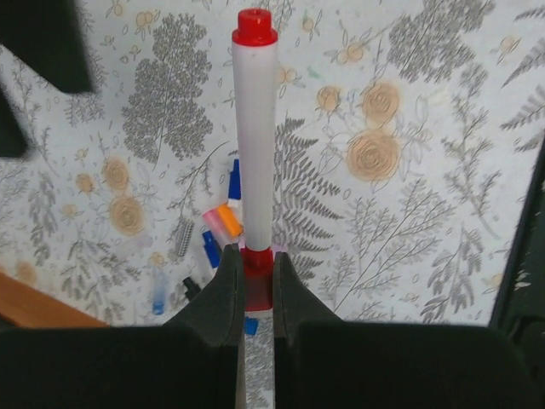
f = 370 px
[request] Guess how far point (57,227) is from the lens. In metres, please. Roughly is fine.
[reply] Approx. 0.38 metres
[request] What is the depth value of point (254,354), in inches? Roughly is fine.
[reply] Approx. 14 inches
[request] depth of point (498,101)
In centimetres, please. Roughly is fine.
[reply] Approx. 26 centimetres
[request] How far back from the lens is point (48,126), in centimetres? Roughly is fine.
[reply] Approx. 36 centimetres
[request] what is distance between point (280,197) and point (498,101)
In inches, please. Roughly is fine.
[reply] Approx. 7 inches
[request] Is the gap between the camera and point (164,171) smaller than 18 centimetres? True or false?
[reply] False
